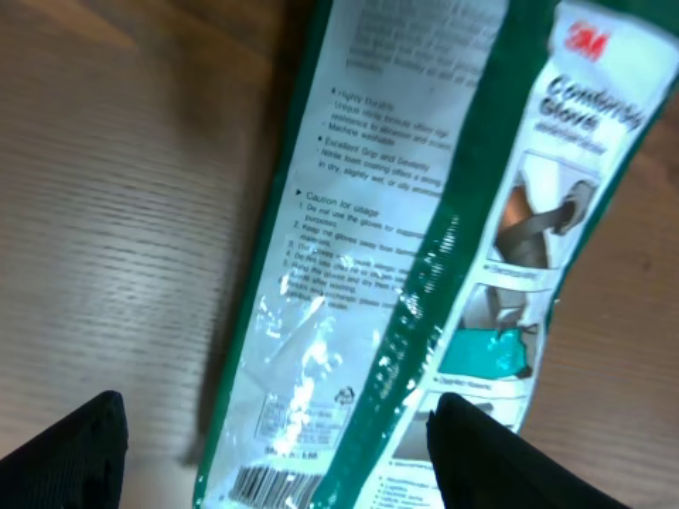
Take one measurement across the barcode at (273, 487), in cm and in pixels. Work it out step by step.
True size ~ 3.6 cm
Endpoints: (234, 487), (317, 487)
Apparent size = 317 - 234 = 83 px
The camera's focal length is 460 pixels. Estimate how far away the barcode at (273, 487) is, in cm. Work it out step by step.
Distance from the camera = focal length * true size / apparent size = 460 * 3.6 / 83 = 20.0 cm
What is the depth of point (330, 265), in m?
0.159
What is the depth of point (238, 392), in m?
0.178
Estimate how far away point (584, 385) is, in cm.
25.0
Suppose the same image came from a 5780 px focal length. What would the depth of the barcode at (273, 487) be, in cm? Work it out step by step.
Distance from the camera = focal length * true size / apparent size = 5780 * 3.6 / 83 = 250.7 cm
